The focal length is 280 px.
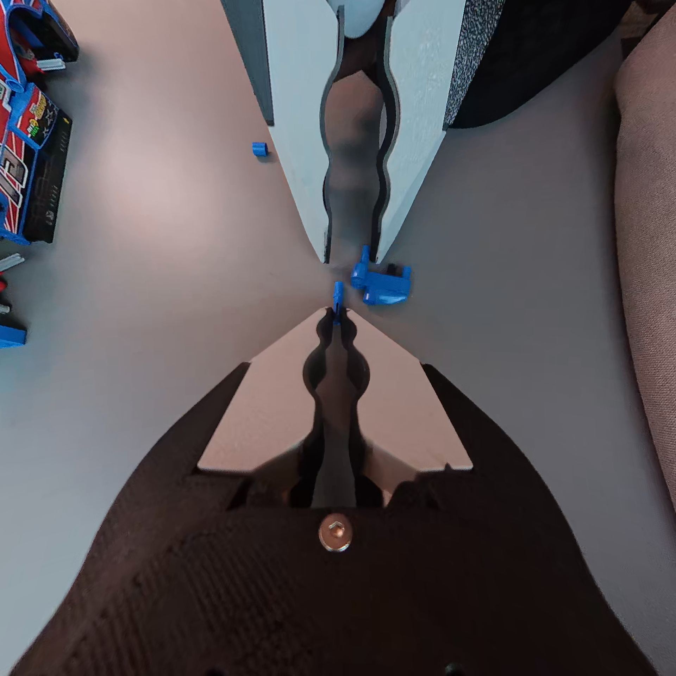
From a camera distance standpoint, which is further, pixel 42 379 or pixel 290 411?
pixel 42 379

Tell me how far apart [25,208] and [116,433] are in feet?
0.496

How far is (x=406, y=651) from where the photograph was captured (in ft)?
0.125

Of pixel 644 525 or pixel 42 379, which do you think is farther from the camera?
pixel 42 379

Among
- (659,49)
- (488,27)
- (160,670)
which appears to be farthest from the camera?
(659,49)

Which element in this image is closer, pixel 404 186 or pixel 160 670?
pixel 160 670

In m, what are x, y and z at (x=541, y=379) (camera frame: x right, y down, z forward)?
(0.103, 0.021, 0.144)

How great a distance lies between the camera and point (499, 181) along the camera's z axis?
0.566ft

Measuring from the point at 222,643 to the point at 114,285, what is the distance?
18.7 cm

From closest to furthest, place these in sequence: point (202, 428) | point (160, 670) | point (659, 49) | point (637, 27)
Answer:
point (160, 670) → point (202, 428) → point (659, 49) → point (637, 27)

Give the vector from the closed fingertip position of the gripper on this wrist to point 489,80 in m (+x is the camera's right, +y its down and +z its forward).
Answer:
(0.090, -0.139, 0.016)

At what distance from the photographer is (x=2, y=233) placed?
0.162m

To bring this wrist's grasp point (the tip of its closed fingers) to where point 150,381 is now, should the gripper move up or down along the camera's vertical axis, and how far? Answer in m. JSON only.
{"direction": "down", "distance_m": 0.038}

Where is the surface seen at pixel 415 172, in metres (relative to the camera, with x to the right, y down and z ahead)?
(0.034, -0.073, 0.125)

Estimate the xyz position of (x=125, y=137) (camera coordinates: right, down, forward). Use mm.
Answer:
(-145, -136, 193)

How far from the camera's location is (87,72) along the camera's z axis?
8.21 inches

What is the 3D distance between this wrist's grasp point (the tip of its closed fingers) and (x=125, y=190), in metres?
0.162

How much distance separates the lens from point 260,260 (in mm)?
167

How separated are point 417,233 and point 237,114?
149 mm

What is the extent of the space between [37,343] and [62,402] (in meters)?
0.039

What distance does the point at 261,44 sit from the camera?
0.098 meters

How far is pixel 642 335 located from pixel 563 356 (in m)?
0.036

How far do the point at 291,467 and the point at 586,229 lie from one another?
0.665 feet

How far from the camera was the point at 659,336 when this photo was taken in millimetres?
133

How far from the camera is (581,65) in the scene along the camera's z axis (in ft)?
0.624

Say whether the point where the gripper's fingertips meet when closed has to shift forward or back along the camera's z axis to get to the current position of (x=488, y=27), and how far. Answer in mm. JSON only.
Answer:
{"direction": "back", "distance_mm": 53}

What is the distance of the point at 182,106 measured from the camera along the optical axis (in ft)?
0.647
